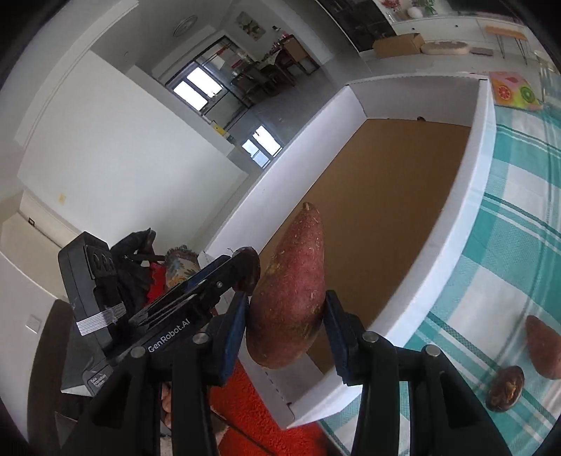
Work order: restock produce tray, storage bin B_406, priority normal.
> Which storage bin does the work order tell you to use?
B_406
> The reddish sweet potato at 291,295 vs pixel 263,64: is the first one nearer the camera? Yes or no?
Yes.
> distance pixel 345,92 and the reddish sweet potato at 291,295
1.4 feet.
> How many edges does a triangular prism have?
Nine edges
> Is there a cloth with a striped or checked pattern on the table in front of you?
Yes, there is.
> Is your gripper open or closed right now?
Your gripper is closed around a reddish-brown, tapered object.
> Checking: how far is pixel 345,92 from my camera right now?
1.1 feet.
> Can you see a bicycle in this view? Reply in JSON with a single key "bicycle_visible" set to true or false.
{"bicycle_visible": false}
